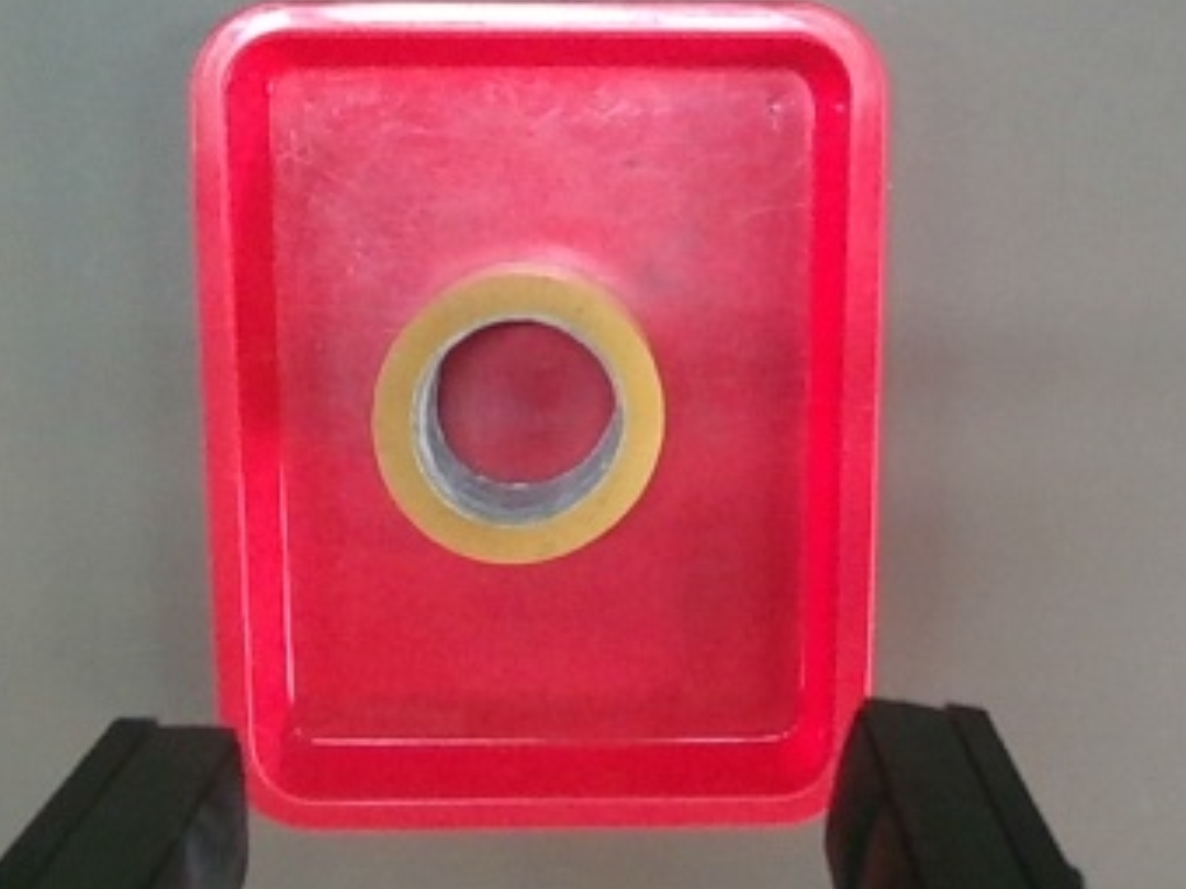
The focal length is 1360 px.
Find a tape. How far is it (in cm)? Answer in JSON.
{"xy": [512, 523], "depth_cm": 52.1}
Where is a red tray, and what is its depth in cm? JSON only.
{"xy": [544, 253], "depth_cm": 55.3}
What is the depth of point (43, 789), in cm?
58.3
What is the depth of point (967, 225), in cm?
55.4
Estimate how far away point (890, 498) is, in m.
0.570
